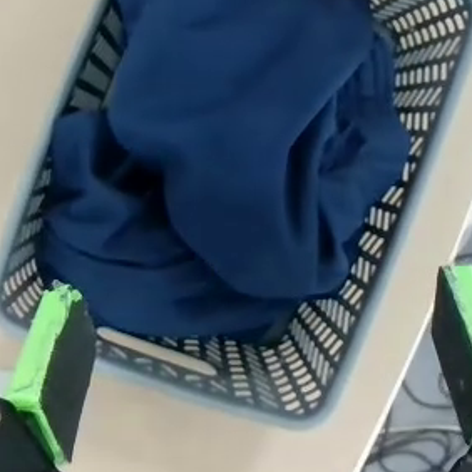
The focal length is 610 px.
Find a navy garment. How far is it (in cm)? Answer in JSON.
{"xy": [208, 203], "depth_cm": 29.5}
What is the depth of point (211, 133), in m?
0.28
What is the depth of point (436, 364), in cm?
145.5
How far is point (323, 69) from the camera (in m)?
0.30
